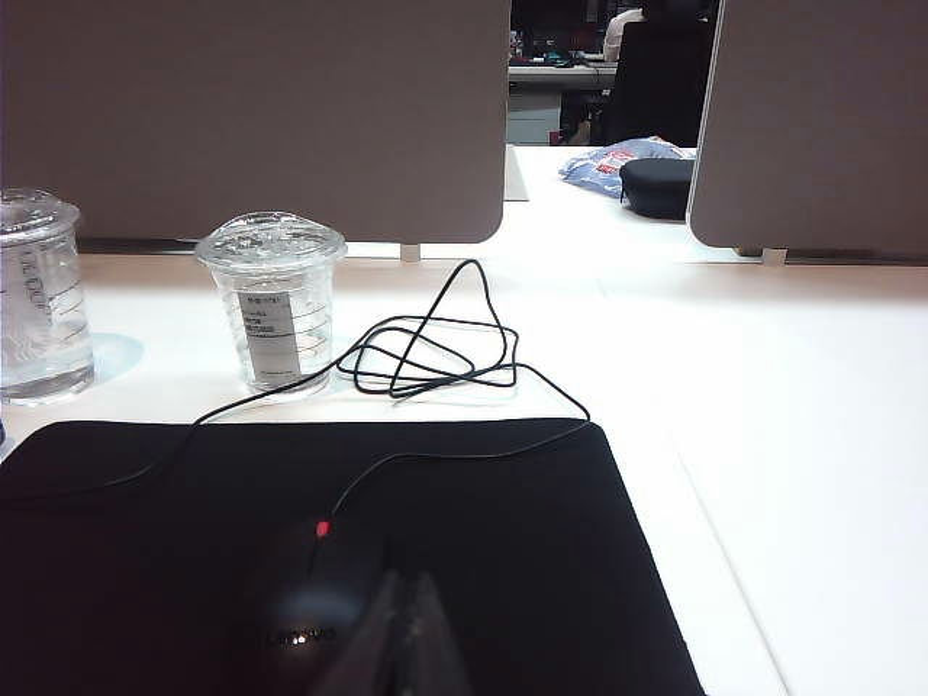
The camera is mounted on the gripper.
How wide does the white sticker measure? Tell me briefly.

Just about 3 centimetres.

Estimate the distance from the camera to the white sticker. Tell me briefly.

That's 43 centimetres.

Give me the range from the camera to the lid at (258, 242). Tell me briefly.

The camera is 44 centimetres from the lid at (258, 242).

